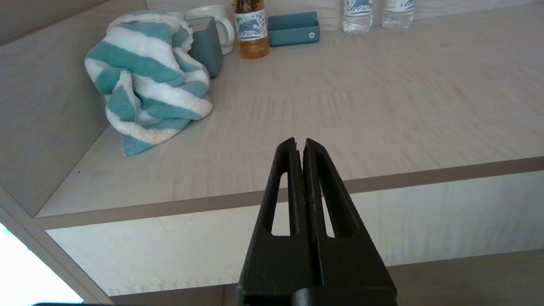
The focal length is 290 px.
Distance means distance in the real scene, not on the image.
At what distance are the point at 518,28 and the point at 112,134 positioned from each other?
0.768 meters

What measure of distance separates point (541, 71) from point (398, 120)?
25.8 centimetres

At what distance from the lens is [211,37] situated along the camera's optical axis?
0.527 metres

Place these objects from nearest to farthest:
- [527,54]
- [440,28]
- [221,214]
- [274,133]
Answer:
1. [221,214]
2. [274,133]
3. [527,54]
4. [440,28]

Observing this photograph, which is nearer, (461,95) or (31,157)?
(31,157)

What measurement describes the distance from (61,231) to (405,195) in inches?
14.42

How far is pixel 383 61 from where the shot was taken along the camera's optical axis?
1.707 feet

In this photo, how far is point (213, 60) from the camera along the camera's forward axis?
531mm

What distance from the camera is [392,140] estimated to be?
1.096ft

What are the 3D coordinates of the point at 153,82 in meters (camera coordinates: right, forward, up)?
(-0.160, 0.401, 0.096)

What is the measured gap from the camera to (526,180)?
0.291 metres

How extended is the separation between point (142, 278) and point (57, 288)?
103 mm

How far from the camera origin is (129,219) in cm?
30.7

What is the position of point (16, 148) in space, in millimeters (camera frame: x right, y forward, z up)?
(-261, 299, 5)

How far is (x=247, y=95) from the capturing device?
47.4cm

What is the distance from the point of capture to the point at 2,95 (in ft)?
0.960

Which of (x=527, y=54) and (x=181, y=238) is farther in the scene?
(x=527, y=54)

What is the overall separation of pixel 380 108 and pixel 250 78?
24.2 centimetres

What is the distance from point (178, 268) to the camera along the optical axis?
0.360 metres

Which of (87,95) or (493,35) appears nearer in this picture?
(87,95)

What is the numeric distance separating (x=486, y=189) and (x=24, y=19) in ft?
1.798

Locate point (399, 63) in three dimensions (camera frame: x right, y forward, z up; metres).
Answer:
(0.219, 0.505, 0.155)

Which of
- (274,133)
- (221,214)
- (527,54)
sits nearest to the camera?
(221,214)
